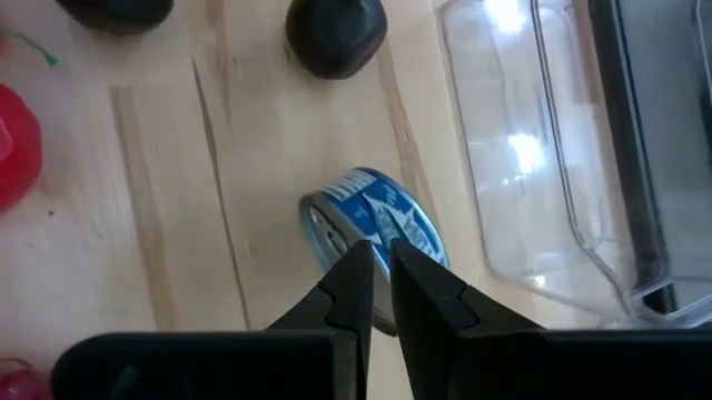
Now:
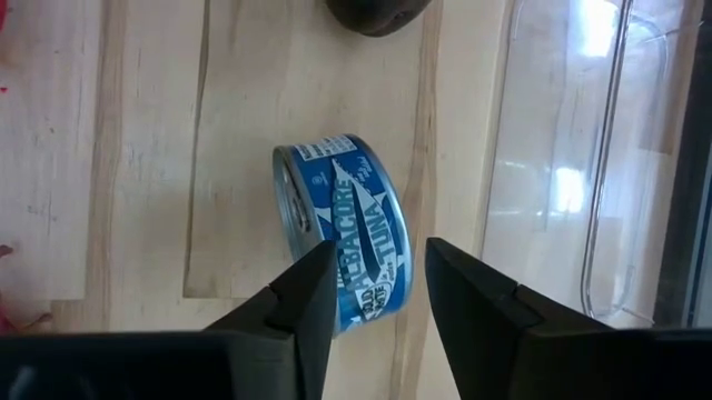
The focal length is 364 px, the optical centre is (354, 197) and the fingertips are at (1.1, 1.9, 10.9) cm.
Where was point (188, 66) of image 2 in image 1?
[198, 145]
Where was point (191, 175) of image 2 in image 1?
[227, 238]
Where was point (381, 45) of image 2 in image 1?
[351, 83]
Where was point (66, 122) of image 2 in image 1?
[109, 223]
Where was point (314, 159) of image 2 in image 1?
[348, 198]
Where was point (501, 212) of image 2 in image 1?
[485, 187]
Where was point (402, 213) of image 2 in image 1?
[429, 220]
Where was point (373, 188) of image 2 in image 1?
[402, 207]
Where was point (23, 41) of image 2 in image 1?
[57, 168]
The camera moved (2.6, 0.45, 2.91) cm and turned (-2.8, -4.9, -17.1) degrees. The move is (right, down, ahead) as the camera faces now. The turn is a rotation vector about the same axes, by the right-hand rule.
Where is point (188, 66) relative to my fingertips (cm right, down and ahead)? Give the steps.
Same point in image 1: (198, 145)
Lens distortion: small
With the camera's turn undone = (198, 145) rotated by (2.8, 4.9, 17.1) degrees = (256, 90)
Shift in x = 256 - 188 = 68 px
Pixels from centre = 256 - 354 = -98 px
Depth = (focal length * move right - pixels from centre * move ahead) / shift = (364 * 2.6 - (-98) * 2.91) / 68 = (946.4 - (-285.18)) / 68 = 1231.58 / 68 = 18.1 cm
Right of the camera = (x - centre x) * depth / focal length = (188 - 354) * 18.1 / 364 = -8.3 cm
Down from the camera = (y - centre y) * depth / focal length = (66 - 197) * 18.1 / 364 = -6.5 cm
Offset = (right, down, depth) - fingertips = (-8.3, -6.5, 18.1) - (1.1, 1.9, 10.9) = (-9.4, -8.4, 7.2) cm
If I closed now, would that point be between the fingertips? no
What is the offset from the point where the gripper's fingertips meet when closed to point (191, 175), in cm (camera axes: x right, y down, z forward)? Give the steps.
Same point in image 1: (227, 238)
Lens distortion: small
With the camera's turn undone = (227, 238) rotated by (2.8, 4.9, 17.1) degrees = (257, 186)
Shift in x = 257 - 191 = 66 px
Pixels from centre = 257 - 354 = -97 px
Depth = (focal length * move right - pixels from centre * move ahead) / shift = (364 * 2.6 - (-97) * 2.91) / 66 = (946.4 - (-282.27)) / 66 = 1228.67 / 66 = 18.6 cm
Right of the camera = (x - centre x) * depth / focal length = (191 - 354) * 18.6 / 364 = -8.3 cm
Down from the camera = (y - centre y) * depth / focal length = (175 - 197) * 18.6 / 364 = -1.1 cm
Offset = (right, down, depth) - fingertips = (-8.3, -1.1, 18.6) - (1.1, 1.9, 10.9) = (-9.4, -3.0, 7.7) cm
If I closed now, would that point be between the fingertips? no
